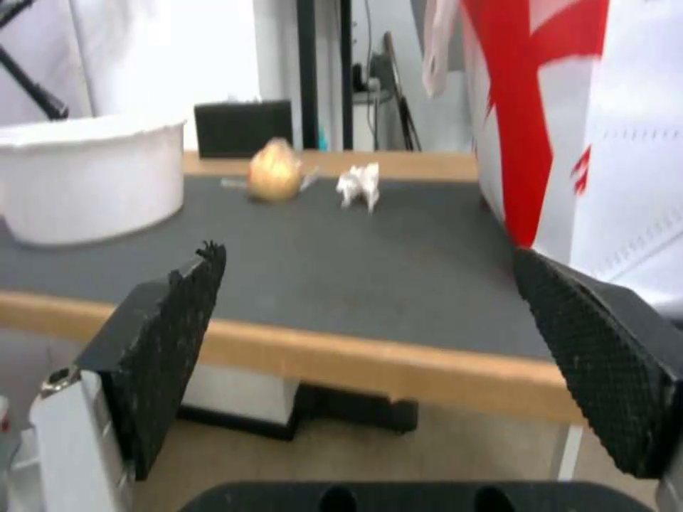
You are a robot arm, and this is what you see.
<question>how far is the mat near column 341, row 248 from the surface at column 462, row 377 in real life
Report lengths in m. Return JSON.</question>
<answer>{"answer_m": 0.182}</answer>
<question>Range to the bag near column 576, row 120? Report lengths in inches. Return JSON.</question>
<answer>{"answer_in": 8.5}</answer>
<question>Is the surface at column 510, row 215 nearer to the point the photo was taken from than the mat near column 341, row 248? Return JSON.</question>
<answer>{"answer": true}</answer>
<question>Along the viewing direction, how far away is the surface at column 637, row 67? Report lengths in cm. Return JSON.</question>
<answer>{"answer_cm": 19.8}</answer>
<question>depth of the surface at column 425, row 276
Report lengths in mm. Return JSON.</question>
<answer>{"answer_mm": 309}</answer>
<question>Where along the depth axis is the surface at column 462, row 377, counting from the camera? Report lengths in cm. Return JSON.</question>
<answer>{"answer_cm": 21.4}</answer>
